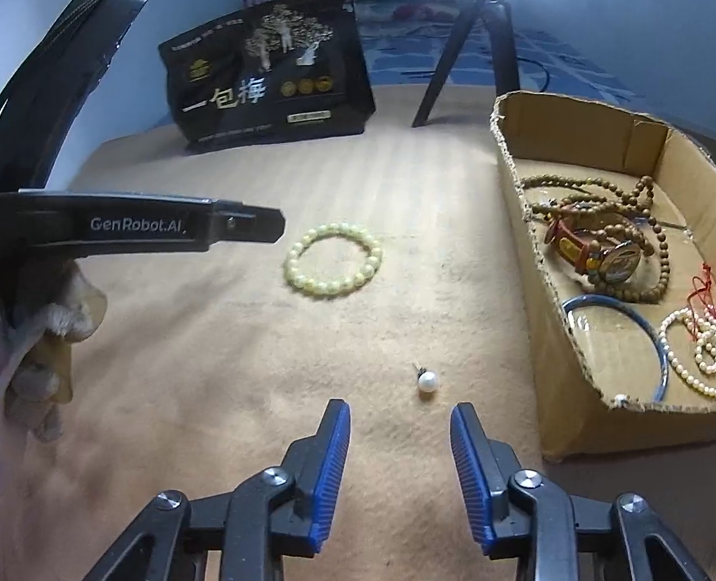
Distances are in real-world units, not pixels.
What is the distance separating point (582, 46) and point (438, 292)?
5.344 feet

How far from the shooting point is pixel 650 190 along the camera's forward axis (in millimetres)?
206

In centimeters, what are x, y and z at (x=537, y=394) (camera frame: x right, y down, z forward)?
(7.7, 4.4, 13.7)

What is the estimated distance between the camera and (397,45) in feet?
2.450

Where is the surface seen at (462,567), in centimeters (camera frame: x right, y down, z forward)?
(3.7, 10.5, 10.2)

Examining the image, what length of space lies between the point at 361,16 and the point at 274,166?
2.725ft

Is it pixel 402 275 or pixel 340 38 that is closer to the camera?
pixel 402 275

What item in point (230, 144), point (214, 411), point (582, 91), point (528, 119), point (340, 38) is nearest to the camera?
point (214, 411)

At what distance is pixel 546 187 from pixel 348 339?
183mm

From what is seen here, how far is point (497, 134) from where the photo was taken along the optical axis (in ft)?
0.610

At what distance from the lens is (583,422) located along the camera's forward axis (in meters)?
0.088

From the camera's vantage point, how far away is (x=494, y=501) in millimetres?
66

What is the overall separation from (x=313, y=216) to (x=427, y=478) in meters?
0.192

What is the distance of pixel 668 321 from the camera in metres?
0.141

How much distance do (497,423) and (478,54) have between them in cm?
80.4

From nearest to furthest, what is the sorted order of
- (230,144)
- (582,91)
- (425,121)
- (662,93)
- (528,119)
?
(528,119)
(425,121)
(230,144)
(582,91)
(662,93)

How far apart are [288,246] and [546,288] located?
0.571ft

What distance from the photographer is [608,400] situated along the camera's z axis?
76mm

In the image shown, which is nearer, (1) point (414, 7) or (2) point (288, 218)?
(2) point (288, 218)

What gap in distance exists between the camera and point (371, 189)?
27.1 cm

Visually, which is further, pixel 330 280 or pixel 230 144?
pixel 230 144

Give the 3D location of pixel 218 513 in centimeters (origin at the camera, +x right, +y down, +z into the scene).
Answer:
(-3.4, 5.1, 6.8)

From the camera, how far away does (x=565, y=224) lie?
0.187 meters
